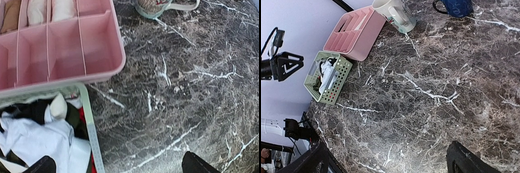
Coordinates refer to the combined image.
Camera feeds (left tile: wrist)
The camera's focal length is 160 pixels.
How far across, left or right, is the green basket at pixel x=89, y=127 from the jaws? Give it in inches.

Something like 1.6 in left.

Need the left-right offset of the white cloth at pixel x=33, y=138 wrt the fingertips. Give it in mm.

Best guess: 135 mm left.

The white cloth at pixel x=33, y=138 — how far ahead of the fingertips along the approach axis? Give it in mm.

97 mm or so.

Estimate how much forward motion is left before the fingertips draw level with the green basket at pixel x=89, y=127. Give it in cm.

10.6 cm from the fingertips.

